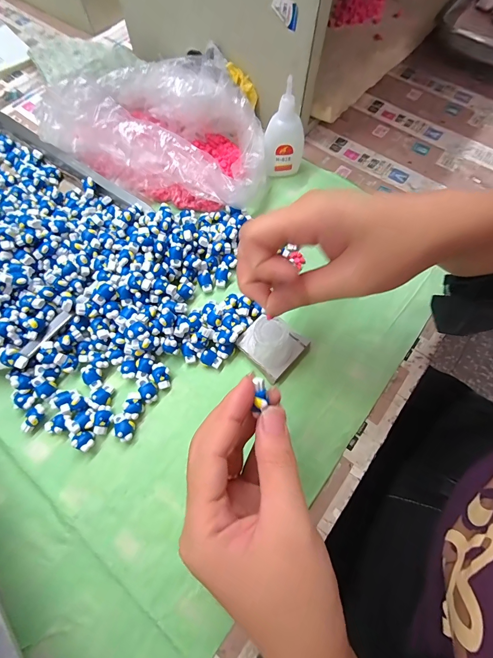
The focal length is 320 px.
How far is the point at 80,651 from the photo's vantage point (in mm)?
205

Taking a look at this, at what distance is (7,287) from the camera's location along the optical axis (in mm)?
277

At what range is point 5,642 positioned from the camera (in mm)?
176

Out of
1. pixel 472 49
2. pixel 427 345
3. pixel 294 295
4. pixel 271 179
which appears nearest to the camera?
pixel 294 295

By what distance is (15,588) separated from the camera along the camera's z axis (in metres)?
0.217

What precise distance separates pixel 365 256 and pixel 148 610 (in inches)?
10.42

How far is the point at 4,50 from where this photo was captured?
0.459m

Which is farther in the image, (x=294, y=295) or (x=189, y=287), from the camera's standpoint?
(x=189, y=287)

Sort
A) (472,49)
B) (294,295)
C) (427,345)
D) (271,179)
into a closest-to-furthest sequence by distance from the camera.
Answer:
(294,295), (427,345), (271,179), (472,49)

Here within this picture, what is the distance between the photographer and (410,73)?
44.0cm

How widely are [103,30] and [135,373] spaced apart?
551 millimetres

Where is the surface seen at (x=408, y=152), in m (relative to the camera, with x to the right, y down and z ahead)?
(0.196, -0.214, 0.385)

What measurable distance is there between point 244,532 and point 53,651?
0.177 m

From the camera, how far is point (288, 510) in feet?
0.494

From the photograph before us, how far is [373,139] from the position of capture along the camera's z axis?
0.399 meters

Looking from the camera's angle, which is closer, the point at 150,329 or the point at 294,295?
the point at 294,295

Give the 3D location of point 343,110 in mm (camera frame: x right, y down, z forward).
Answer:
(121, -274, 399)

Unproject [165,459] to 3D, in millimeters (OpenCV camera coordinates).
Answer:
(-63, 103, 250)

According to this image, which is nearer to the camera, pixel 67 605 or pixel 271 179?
pixel 67 605

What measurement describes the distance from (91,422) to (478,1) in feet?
2.473

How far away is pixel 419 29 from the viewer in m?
0.480

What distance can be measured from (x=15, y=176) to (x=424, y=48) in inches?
21.95

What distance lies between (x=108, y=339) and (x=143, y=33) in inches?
17.45
